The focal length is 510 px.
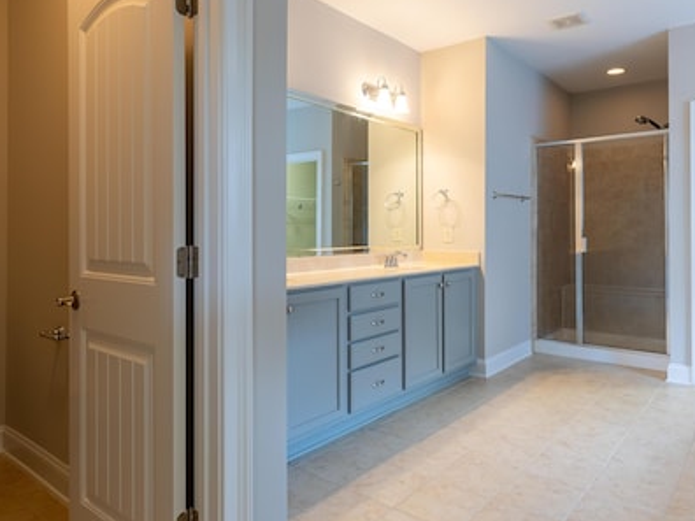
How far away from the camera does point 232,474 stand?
1.36m

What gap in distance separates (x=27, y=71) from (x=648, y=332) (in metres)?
4.62

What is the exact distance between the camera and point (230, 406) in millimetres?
1344

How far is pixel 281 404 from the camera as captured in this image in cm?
150

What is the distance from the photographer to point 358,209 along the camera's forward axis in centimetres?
346

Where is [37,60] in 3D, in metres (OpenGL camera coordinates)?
(-1.35, 0.88, -2.31)

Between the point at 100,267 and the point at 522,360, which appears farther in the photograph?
the point at 522,360

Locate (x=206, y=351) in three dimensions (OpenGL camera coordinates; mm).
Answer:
(-356, -231, -1345)

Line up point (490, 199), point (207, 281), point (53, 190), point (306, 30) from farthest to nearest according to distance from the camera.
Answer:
point (490, 199), point (306, 30), point (53, 190), point (207, 281)

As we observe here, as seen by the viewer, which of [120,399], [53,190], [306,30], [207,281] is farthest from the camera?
[306,30]

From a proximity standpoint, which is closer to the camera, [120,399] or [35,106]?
[120,399]

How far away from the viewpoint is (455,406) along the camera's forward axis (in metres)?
3.19

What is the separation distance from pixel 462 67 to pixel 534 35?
0.56m

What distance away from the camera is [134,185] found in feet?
4.94

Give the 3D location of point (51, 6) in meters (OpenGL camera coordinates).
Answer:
(-1.25, 1.08, -2.21)

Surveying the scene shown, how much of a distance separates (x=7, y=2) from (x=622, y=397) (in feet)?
13.4

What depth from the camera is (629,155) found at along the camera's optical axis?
4.05m

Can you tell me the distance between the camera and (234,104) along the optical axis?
1.32 meters

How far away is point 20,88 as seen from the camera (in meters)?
2.45

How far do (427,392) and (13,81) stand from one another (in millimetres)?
2863

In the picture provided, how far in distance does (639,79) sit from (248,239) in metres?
4.72

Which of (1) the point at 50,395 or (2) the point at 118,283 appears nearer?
(2) the point at 118,283

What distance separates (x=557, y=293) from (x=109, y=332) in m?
4.00
